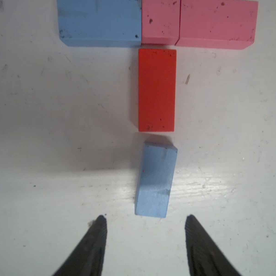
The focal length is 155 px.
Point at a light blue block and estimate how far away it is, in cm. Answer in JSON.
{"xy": [156, 179], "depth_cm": 13.4}
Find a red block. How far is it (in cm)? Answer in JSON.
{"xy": [156, 89], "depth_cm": 12.3}
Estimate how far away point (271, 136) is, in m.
0.150
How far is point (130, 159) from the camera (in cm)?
14.5
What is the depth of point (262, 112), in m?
0.146
